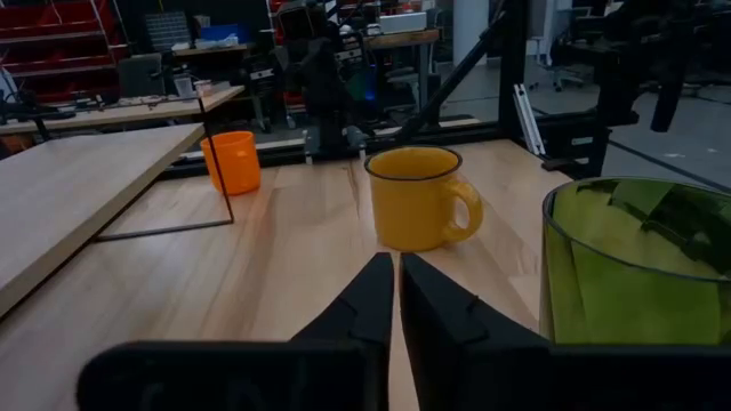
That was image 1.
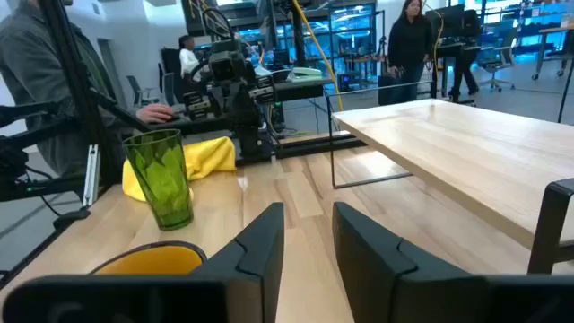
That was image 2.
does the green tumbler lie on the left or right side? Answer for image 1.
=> Right.
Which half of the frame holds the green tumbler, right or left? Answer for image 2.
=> Left.
